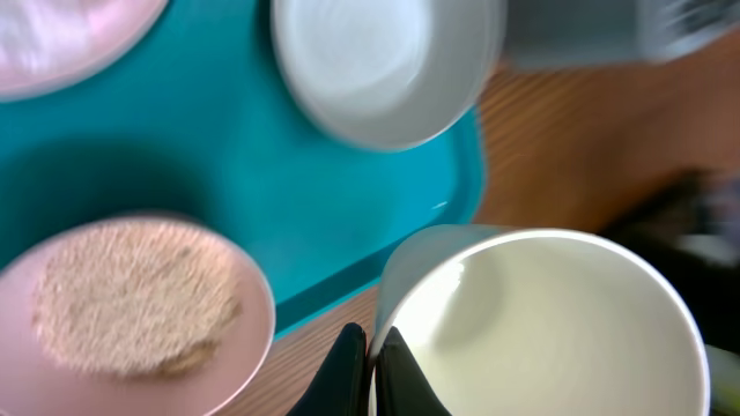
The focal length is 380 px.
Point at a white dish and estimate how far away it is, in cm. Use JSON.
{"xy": [386, 59], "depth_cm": 22.3}
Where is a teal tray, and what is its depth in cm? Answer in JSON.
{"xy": [180, 136], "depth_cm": 19.4}
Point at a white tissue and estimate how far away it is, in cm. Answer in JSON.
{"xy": [44, 27], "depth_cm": 15.5}
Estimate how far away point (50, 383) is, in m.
0.179
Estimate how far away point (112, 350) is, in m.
0.197
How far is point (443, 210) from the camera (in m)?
0.284
